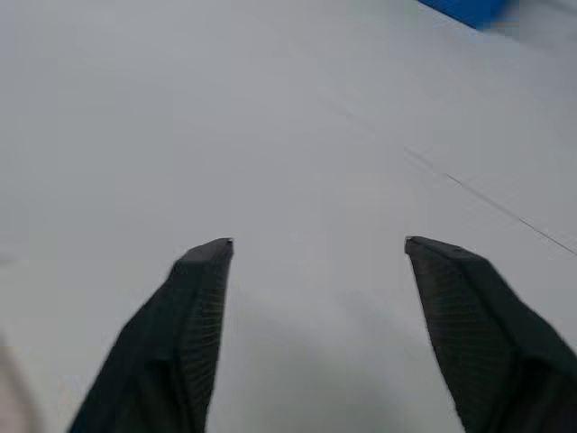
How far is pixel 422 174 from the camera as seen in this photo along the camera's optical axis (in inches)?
10.18

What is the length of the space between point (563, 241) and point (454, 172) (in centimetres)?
8.5

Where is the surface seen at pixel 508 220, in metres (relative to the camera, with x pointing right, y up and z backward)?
(0.157, -0.003, -0.247)

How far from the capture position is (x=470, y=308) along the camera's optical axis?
6.9 centimetres

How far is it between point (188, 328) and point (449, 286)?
55 mm

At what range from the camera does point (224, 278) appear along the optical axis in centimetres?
8.8

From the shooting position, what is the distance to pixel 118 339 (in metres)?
0.06

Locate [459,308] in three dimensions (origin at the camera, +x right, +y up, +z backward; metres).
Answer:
(0.037, -0.019, -0.074)

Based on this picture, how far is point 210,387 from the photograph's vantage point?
75 millimetres

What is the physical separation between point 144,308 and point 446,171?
0.25m

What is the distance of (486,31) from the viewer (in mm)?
418

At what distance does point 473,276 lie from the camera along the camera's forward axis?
0.233 ft

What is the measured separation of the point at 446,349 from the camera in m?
0.08

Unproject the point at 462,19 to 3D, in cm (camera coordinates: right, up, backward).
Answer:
(20.8, 22.9, -40.8)

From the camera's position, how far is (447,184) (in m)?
0.26

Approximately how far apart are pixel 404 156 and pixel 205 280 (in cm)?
22.9
